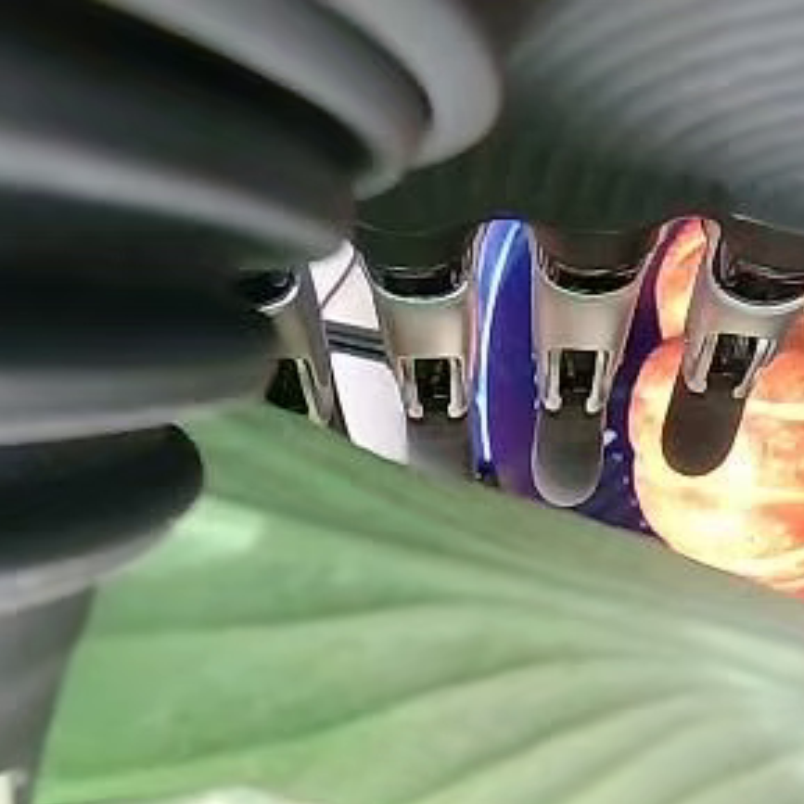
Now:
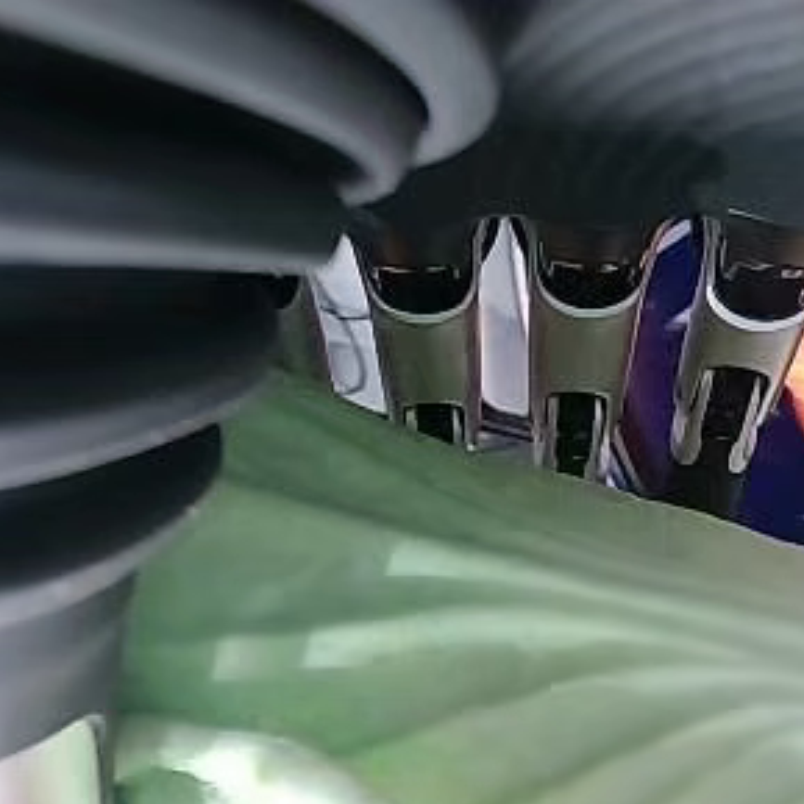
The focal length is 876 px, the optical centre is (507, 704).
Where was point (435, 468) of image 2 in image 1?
moved
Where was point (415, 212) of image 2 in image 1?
on the gripper
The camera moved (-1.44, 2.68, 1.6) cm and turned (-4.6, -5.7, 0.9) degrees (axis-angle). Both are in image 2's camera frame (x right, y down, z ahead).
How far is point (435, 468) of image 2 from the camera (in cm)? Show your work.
Match in image 1: it moved, so can't triangulate
Estimated depth ≈ 11.1 cm
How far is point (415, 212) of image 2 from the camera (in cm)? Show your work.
Match in image 1: it moves with the camera, so can't triangulate
Estimated depth ≈ 9.5 cm
